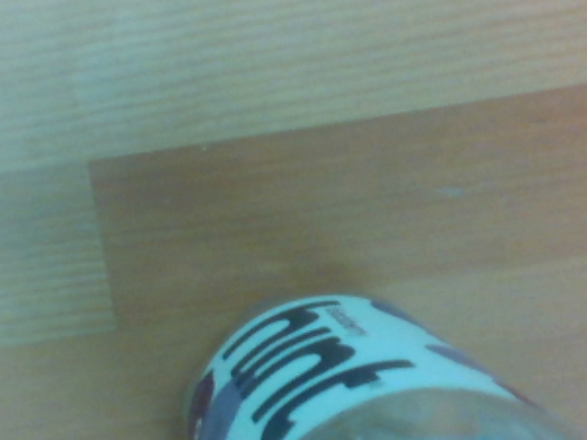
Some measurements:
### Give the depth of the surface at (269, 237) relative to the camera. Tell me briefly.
About 11.7 inches from the camera.

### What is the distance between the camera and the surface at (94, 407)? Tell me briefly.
Approximately 11.6 inches.

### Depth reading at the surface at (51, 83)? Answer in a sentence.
Its depth is about 11.3 inches.

